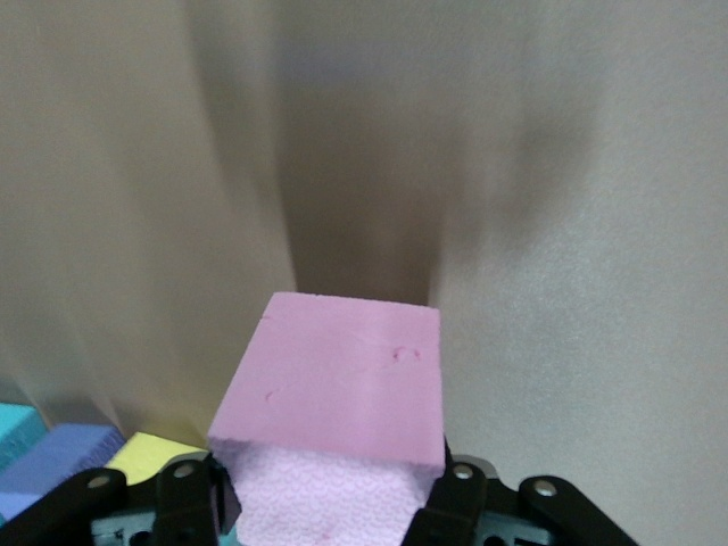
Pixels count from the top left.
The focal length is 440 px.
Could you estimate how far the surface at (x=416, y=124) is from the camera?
~16.0 cm.
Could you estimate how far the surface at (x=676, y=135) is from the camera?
~14.0 cm.
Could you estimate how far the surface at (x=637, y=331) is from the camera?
~17.3 cm.
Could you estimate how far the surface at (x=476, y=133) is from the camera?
~15.6 cm.
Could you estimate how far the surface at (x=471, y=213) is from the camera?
~17.0 cm.
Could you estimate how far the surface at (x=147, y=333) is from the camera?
~25.5 cm.
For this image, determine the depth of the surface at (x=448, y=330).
~19.7 cm.
